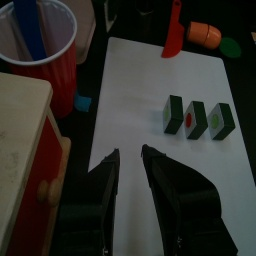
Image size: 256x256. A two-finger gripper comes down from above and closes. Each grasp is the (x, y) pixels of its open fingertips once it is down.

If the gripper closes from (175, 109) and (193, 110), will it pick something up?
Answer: No

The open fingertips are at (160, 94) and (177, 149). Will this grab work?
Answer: Yes

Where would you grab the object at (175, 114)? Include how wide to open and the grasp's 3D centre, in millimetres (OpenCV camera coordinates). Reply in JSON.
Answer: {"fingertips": [[162, 94], [178, 148]], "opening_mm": 81, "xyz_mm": [69, -14, 258]}

